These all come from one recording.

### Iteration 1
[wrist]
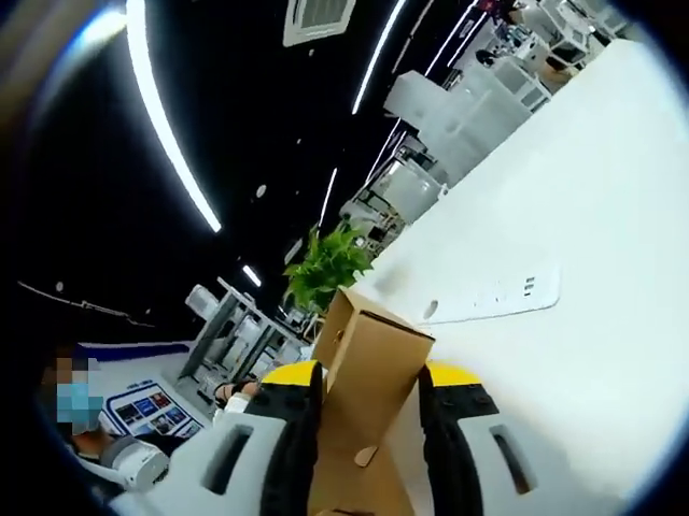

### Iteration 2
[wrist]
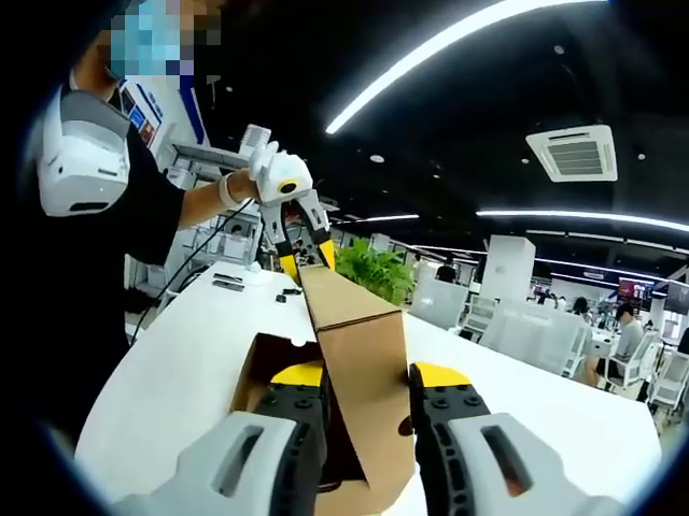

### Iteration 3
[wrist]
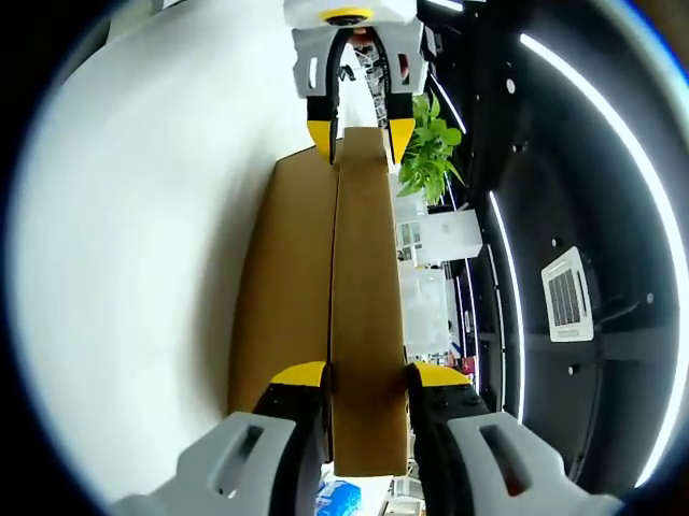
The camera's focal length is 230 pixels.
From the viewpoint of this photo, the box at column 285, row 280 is 16.2 cm away.
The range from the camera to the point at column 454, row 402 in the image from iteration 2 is 6.7 cm.
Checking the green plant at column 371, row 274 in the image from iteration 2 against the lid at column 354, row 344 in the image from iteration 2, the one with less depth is the lid.
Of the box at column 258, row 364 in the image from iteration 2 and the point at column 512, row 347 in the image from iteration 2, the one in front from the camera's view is the box at column 258, row 364 in the image from iteration 2.
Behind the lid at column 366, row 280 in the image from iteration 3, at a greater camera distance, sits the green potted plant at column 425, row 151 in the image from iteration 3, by 49.1 cm.
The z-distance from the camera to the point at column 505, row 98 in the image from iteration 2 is 136.5 cm.
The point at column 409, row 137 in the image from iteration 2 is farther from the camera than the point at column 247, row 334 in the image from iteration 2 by 205.2 cm.
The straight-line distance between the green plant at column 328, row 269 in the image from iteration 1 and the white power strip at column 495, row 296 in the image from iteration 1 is 57.1 cm.
